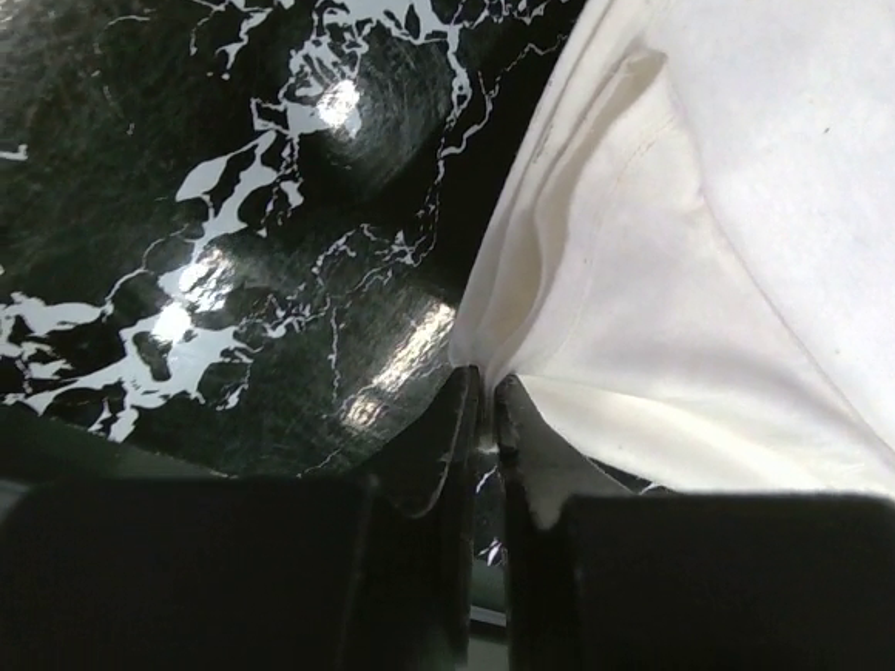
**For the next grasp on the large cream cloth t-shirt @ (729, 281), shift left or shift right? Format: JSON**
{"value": "right"}

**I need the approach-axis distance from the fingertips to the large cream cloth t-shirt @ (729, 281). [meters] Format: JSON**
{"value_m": 0.09}

